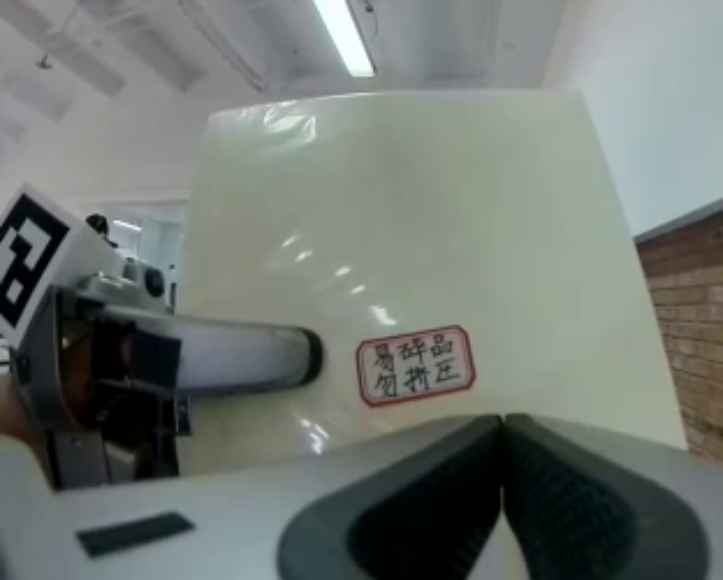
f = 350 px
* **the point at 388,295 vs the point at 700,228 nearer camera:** point at 388,295
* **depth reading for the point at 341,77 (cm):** 323
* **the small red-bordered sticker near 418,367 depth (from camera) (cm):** 15
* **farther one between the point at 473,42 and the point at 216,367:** point at 473,42
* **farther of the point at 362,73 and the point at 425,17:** point at 362,73
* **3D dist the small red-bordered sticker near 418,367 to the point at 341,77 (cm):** 374
